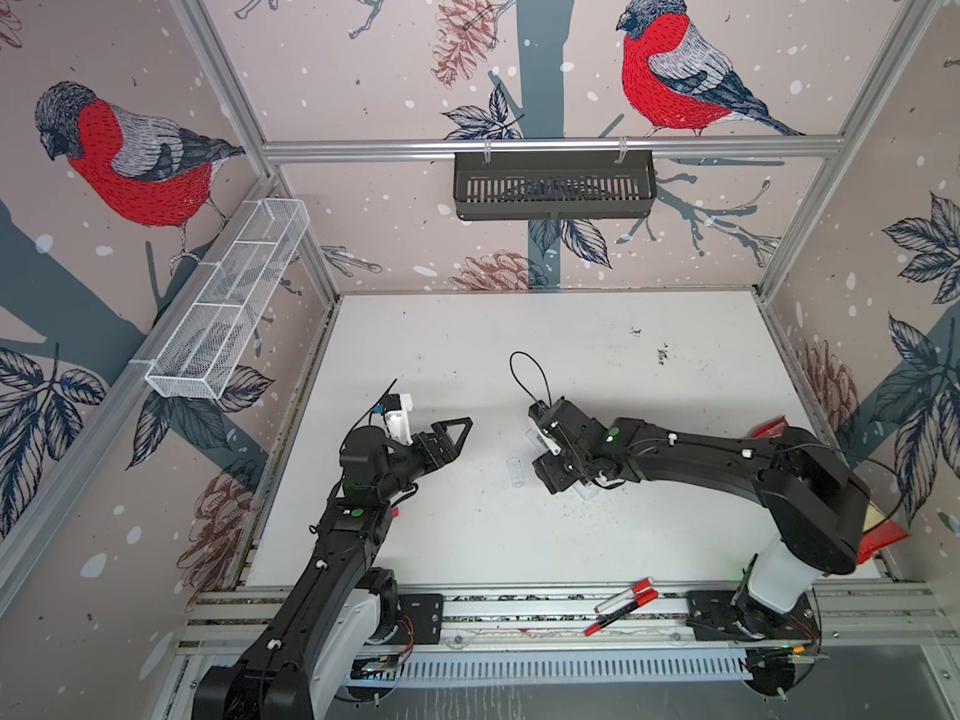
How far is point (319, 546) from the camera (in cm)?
57.0
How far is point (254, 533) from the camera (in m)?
0.899
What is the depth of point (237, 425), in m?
0.903
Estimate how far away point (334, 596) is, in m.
0.523
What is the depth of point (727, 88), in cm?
89.8
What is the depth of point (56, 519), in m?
0.516
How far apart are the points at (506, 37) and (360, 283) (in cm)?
74.1
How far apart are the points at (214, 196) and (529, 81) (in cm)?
63.8
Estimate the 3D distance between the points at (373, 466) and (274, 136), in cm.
75.4
